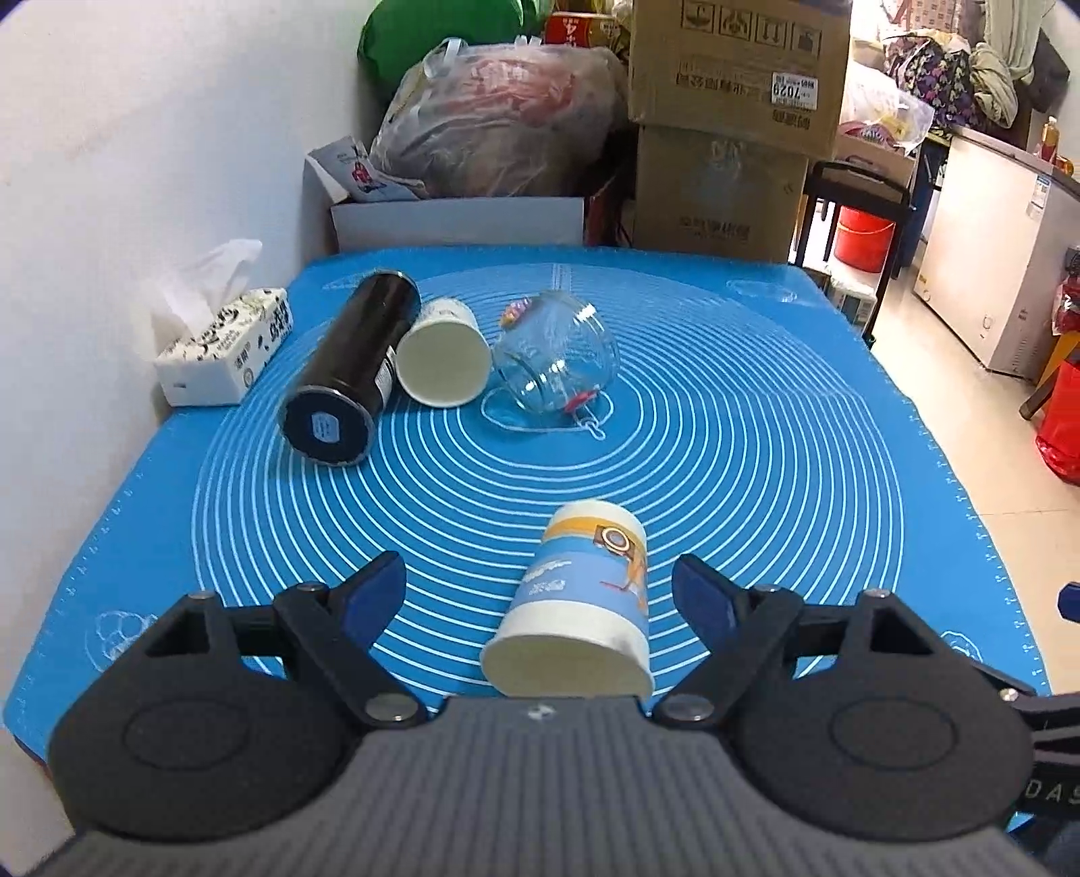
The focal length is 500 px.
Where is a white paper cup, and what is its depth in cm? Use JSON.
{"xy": [444, 357], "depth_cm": 35.5}
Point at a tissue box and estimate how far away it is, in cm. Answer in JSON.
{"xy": [215, 366], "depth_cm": 35.3}
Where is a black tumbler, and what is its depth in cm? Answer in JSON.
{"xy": [331, 409], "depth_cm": 29.8}
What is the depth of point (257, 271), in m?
0.514
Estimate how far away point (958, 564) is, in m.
0.248
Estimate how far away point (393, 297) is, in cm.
39.3
